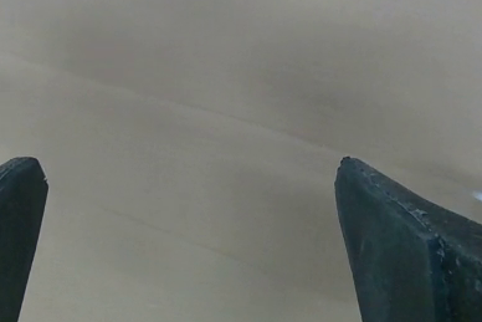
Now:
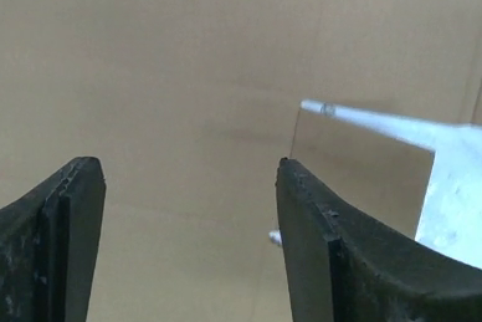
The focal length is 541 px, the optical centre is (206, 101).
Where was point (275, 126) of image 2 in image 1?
hidden
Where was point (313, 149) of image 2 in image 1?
out of view
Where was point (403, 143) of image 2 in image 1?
out of view
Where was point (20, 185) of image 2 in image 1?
[171, 239]
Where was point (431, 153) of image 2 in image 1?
out of view
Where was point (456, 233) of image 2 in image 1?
out of view
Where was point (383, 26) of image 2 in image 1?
out of view
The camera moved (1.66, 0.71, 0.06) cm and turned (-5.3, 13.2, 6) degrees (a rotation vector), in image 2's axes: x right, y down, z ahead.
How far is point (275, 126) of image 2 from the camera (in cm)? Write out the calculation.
Same point in image 1: hidden, so can't triangulate
Estimated depth ≈ 22.4 cm
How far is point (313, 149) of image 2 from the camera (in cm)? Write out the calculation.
Same point in image 1: out of view, so can't triangulate
Estimated depth ≈ 22.3 cm
